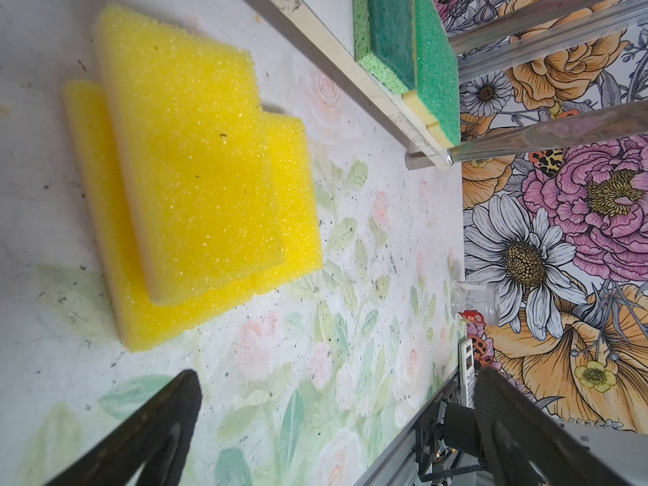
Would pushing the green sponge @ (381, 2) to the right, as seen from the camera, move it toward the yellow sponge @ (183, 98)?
No
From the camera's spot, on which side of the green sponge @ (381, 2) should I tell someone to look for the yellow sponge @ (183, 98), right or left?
Left
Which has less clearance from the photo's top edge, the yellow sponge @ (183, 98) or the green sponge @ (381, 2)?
The green sponge
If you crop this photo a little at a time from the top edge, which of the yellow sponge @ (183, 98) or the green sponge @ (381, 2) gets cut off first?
The green sponge
